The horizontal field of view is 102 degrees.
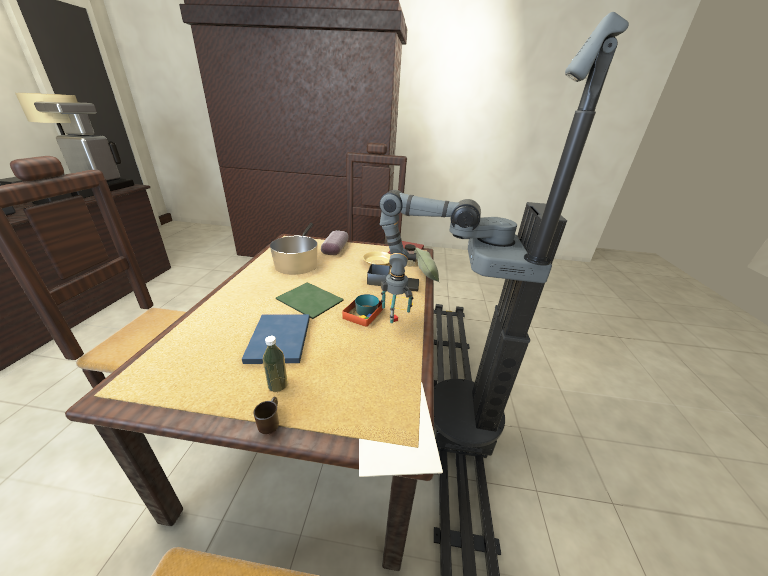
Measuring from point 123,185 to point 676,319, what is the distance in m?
5.562

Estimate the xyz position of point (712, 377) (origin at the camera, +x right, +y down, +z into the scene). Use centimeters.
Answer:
(257.8, 70.2, 244.6)

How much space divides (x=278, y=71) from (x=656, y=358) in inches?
163.51

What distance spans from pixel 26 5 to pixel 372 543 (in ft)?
16.978

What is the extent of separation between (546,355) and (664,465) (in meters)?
0.945

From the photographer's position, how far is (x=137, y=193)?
3.002m

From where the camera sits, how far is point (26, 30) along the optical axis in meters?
2.885

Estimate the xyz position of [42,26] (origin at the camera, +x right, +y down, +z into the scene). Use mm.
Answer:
(-3293, -2521, 3005)

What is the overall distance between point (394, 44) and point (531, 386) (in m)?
2.976

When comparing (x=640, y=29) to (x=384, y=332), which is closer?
(x=384, y=332)

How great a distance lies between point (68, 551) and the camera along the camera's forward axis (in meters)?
1.325

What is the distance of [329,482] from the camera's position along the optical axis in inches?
63.81

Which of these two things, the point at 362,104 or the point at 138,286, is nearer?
the point at 138,286

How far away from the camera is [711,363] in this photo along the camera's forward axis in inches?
101.97

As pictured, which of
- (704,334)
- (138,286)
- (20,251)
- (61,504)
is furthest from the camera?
(704,334)

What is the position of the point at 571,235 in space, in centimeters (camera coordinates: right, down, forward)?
(249.6, -69.9, 415.0)

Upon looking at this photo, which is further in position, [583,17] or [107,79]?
[107,79]

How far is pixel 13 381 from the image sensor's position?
2070mm

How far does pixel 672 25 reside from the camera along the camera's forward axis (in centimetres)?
303.8

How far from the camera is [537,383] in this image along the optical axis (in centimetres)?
229.6

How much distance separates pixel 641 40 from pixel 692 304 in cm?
279.8

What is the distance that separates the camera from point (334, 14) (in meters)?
2.570

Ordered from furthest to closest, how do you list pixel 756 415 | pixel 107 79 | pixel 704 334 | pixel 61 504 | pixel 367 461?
1. pixel 107 79
2. pixel 704 334
3. pixel 756 415
4. pixel 61 504
5. pixel 367 461
